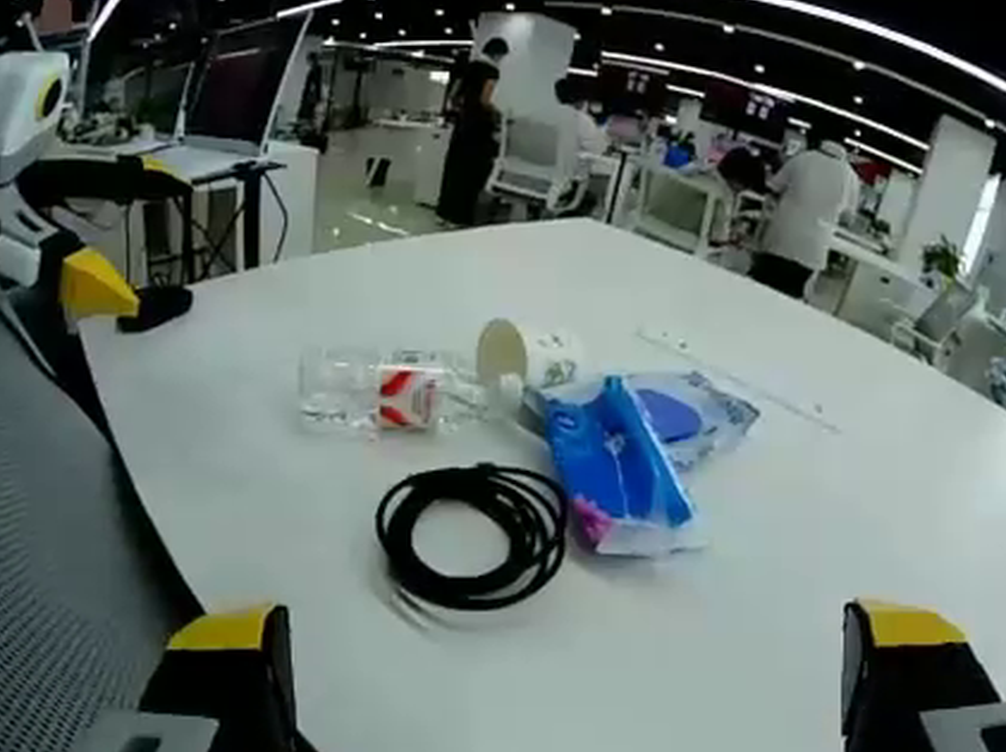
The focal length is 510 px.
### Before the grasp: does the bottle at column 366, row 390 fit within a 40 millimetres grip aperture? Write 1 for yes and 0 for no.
0

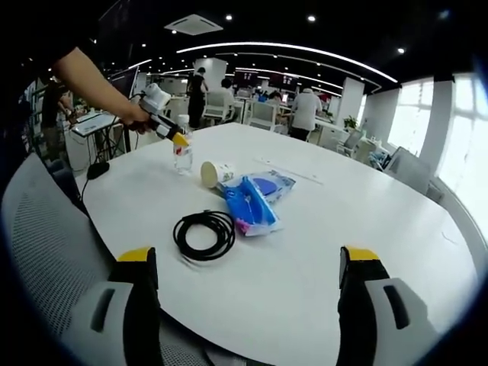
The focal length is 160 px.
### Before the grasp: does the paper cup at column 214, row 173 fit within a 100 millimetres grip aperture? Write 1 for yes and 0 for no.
1

